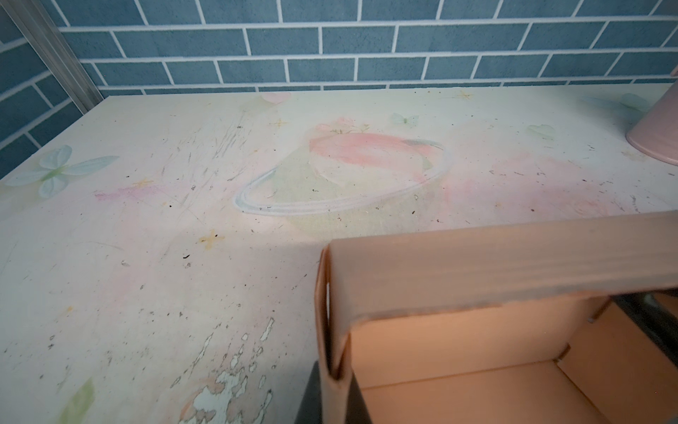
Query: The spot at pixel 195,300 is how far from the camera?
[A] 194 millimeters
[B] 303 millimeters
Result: A
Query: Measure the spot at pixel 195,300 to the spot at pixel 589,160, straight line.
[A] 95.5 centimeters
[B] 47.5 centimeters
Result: B
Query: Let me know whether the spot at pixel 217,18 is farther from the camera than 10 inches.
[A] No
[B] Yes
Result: B
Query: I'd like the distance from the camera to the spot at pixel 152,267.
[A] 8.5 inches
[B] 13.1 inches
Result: A
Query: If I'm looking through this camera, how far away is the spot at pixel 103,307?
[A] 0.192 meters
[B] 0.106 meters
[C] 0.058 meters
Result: A
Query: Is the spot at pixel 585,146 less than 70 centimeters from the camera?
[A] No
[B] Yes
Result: B
